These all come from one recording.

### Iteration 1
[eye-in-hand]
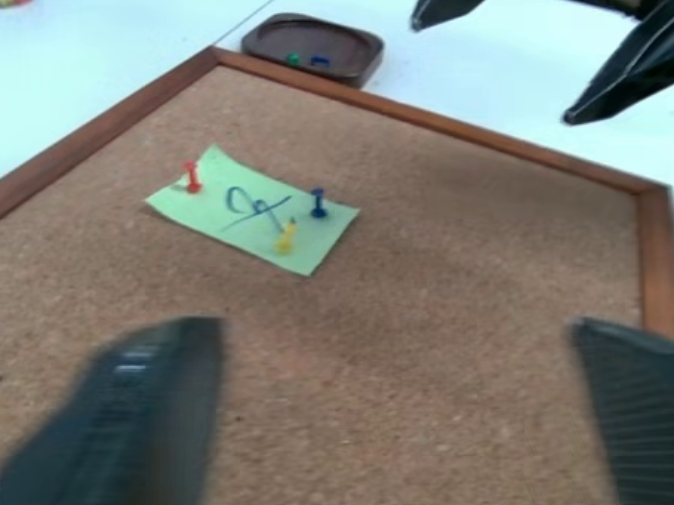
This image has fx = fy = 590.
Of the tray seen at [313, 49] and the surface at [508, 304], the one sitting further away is the tray seen at [313, 49].
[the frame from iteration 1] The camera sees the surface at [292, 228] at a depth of 0.258 metres.
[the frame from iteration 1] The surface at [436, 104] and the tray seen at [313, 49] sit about 0.094 metres from each other.

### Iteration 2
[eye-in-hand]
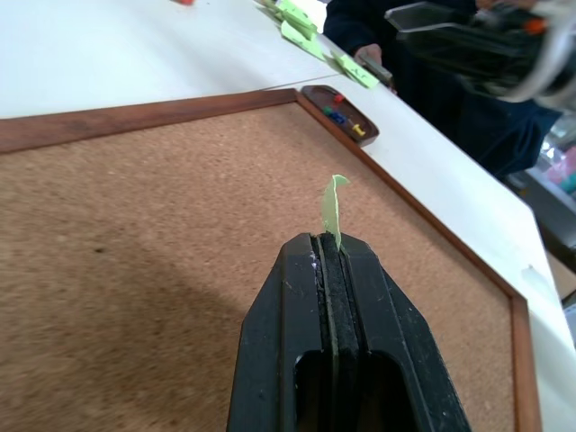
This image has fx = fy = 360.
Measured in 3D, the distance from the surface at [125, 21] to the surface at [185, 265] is 0.240 metres.
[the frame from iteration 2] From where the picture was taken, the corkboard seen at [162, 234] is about 0.153 metres away.
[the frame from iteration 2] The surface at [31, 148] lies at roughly 0.147 metres from the camera.
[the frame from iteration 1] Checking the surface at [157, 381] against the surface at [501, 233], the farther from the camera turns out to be the surface at [501, 233].
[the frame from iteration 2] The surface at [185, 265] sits 0.149 metres from the camera.
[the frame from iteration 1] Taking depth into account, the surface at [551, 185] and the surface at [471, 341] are 0.137 metres apart.
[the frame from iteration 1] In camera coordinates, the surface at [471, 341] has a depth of 0.222 metres.
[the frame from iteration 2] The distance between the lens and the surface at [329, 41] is 0.649 metres.
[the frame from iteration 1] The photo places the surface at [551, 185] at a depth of 0.320 metres.
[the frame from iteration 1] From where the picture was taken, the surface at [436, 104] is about 0.393 metres away.
